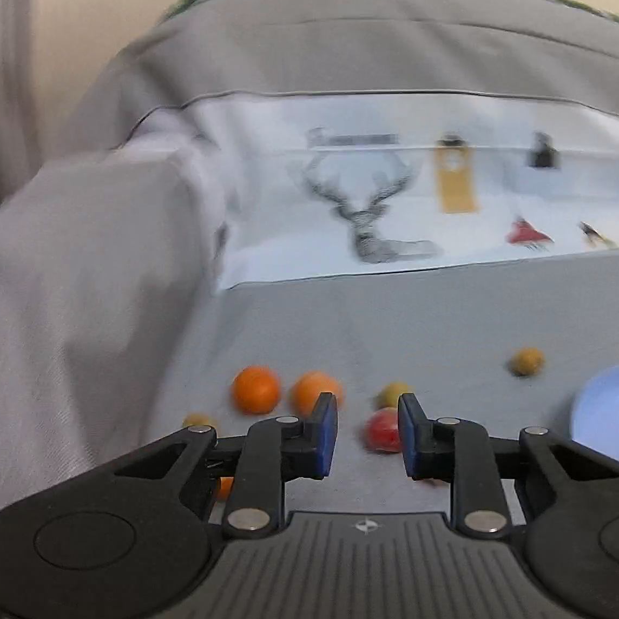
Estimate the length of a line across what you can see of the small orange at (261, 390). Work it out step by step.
Real size ≈ 3.8 cm
Edges: (231, 390), (280, 390)
Size in the image = 280 - 231 = 49 px
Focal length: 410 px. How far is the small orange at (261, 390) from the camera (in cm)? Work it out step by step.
Distance from the camera = focal length · real size / size in the image = 410 · 3.8 / 49 = 31.8 cm
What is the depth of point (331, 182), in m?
0.569
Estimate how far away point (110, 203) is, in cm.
24.2
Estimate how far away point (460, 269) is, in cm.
51.9
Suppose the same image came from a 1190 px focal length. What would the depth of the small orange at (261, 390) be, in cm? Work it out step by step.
Distance from the camera = focal length · real size / size in the image = 1190 · 3.8 / 49 = 92.3 cm
